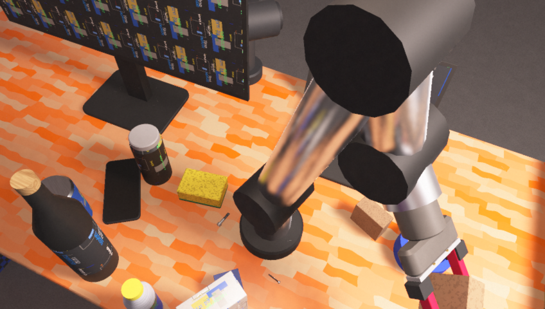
### Camera-to-monitor near [152, 42] range (centimetres)? Return JSON.
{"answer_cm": 78.6}

### what's the real distance the sponge near [202, 188] to the jar near [150, 154]
Measure in centimetres. Return JSON.
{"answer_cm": 12.8}

### I'd like the distance from the camera to the jar near [150, 154]. Measure in centimetres. Return JSON.
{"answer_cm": 75.8}

### Please tell me the depth of the sponge near [202, 188] as seen from the camera. Measure in centimetres. Return JSON.
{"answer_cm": 81.3}

### What is the Euclidean distance between the point at [367, 154] and the bottle near [67, 229] (centimetres)? Return JSON.
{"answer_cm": 44.3}

